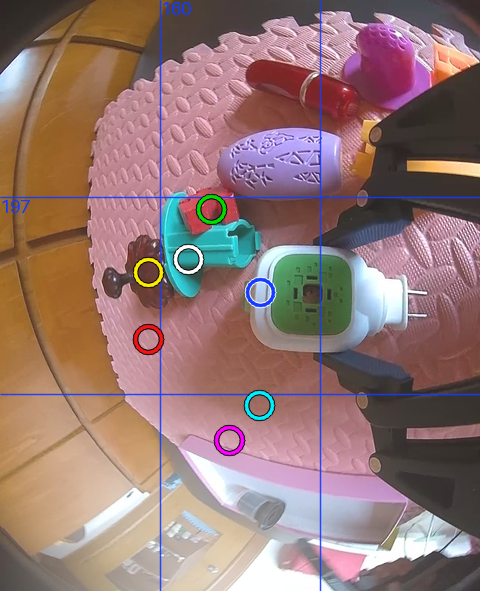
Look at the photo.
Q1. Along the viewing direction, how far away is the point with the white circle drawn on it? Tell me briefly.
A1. 13.6 centimeters or so.

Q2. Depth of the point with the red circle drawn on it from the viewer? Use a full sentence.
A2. The camera is 26.1 centimeters from the point with the red circle drawn on it.

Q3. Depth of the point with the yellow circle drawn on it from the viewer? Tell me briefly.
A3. It's about 16.1 centimeters away.

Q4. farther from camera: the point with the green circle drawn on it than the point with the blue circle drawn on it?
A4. Yes.

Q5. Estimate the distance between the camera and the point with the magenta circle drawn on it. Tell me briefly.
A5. About 24.3 centimeters.

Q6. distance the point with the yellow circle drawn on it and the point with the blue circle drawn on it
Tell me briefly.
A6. roughly 10.7 centimeters

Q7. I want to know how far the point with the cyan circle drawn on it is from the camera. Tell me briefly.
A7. Close to 19.5 centimeters.

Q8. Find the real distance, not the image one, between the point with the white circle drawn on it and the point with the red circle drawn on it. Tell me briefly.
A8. 17.4 centimeters or so.

